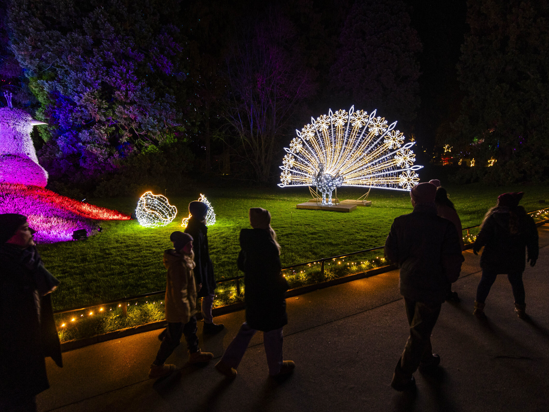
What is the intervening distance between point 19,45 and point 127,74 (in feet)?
19.5

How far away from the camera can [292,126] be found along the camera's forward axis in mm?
30713

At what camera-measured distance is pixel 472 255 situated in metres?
8.09

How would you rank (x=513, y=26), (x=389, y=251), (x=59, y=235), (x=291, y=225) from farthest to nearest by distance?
1. (x=513, y=26)
2. (x=291, y=225)
3. (x=59, y=235)
4. (x=389, y=251)

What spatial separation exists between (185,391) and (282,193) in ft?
73.9

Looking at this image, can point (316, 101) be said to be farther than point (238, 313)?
Yes

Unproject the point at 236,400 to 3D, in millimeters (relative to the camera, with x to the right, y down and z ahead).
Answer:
(-376, 1895, 3389)

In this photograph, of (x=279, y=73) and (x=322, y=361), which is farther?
(x=279, y=73)

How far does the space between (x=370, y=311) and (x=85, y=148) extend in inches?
869

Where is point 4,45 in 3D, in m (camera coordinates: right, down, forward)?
(-18.06, -10.70, 23.09)

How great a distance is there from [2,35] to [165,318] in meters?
27.9

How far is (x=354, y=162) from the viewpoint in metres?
16.1

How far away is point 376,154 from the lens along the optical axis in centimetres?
1550

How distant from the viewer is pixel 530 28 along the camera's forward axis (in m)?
25.9

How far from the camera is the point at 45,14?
20.4 metres

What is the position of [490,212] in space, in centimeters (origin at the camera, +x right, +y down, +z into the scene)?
(306, 8, 494)

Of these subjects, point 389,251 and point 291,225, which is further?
point 291,225

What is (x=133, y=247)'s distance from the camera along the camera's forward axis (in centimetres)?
970

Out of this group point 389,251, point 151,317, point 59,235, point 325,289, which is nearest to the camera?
point 389,251

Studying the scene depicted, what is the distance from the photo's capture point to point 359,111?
50.2 ft

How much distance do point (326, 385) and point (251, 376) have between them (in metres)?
0.80

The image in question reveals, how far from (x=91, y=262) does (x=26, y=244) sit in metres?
6.19

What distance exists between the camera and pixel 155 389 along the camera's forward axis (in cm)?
357
